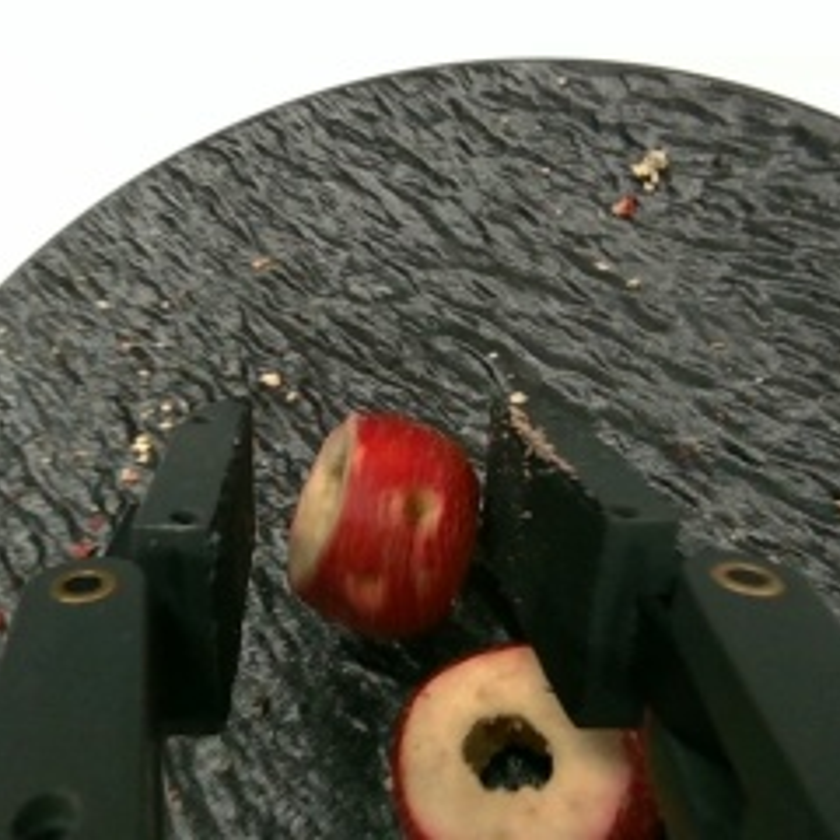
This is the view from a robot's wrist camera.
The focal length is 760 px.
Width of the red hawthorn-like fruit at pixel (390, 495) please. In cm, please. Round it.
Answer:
2 cm, roughly.
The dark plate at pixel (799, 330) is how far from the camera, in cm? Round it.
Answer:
Estimated at 11 cm.
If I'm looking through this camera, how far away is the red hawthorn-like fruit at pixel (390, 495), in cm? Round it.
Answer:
About 9 cm from the camera.
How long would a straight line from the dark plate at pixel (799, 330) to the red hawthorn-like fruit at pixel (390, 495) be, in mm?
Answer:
Estimated: 69 mm.
